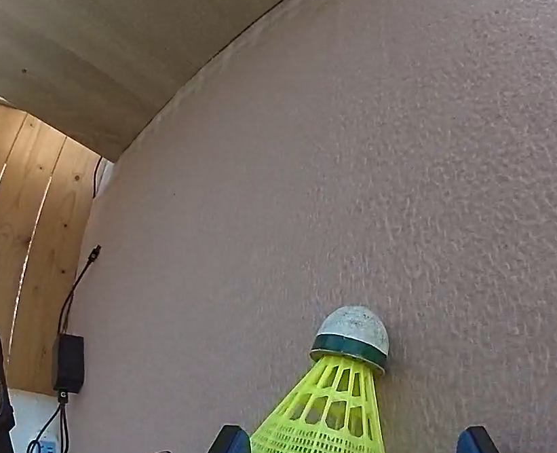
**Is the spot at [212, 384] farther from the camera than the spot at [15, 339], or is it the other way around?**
the spot at [15, 339]

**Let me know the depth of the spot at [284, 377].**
about 0.182m

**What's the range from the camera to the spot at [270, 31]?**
about 0.343m

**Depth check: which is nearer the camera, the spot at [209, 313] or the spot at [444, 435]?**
the spot at [444, 435]

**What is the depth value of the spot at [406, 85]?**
about 0.187m

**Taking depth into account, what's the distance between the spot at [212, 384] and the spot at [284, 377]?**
about 0.063m

